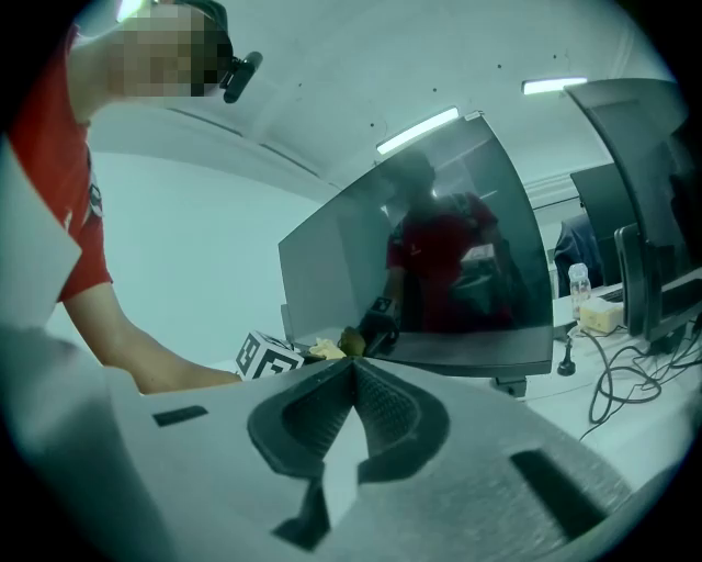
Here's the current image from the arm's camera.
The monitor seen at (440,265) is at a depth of 214 millimetres.
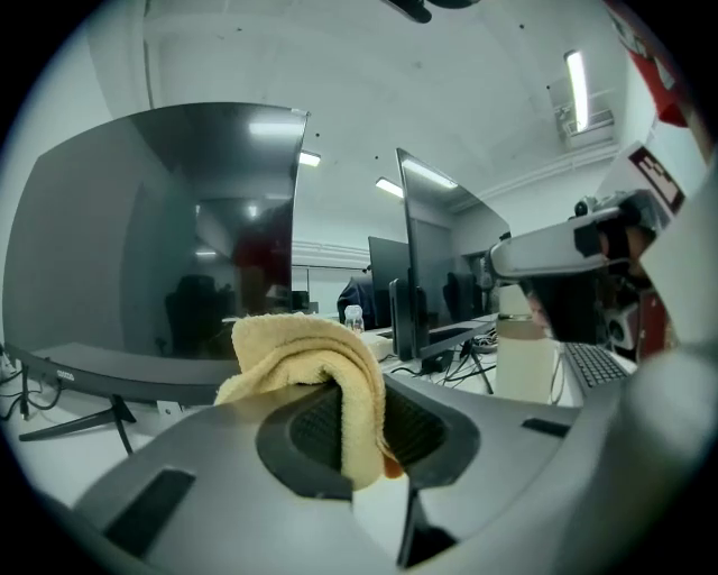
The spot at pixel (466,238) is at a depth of 338 millimetres.
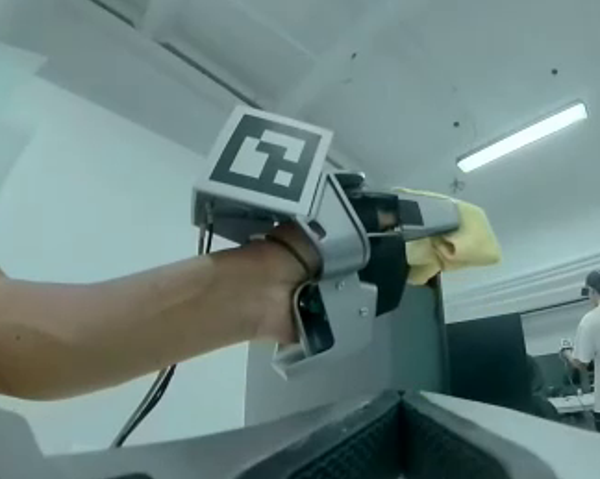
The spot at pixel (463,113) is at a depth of 2330 millimetres.
